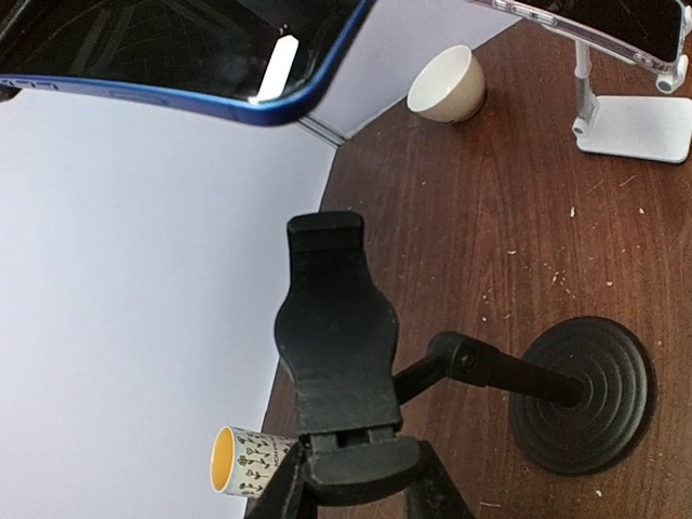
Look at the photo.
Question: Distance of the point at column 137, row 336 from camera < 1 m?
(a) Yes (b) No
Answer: a

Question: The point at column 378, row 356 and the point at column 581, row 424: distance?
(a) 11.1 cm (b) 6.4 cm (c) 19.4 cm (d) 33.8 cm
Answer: c

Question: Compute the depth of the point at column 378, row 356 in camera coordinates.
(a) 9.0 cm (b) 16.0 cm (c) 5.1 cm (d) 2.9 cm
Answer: a

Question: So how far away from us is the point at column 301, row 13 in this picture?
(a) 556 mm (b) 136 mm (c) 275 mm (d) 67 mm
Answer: d

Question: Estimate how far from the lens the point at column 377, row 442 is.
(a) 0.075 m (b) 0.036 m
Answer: a

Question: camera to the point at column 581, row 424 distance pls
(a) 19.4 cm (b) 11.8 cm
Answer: a

